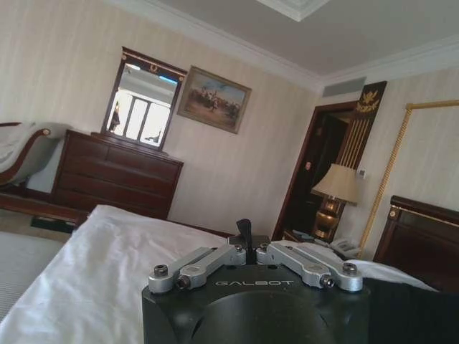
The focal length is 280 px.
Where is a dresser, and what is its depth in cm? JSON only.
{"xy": [102, 170], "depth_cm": 282.8}
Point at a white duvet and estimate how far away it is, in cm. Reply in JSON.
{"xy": [84, 300], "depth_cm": 73.6}
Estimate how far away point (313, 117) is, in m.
3.829
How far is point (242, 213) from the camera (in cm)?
382.3
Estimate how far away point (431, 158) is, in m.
2.140
